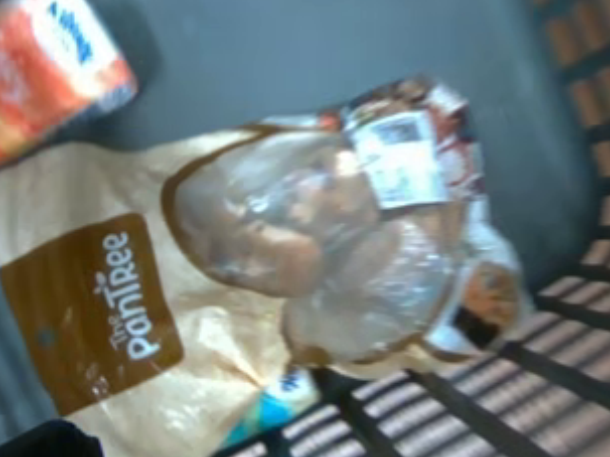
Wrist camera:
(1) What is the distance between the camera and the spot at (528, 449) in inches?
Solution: 8in.
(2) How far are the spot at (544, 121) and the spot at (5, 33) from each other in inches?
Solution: 10in.
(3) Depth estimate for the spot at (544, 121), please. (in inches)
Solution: 13in.
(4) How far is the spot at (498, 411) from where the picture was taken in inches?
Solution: 9in.
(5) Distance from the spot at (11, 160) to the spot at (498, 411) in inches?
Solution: 9in.
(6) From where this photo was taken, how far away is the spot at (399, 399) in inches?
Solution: 11in.
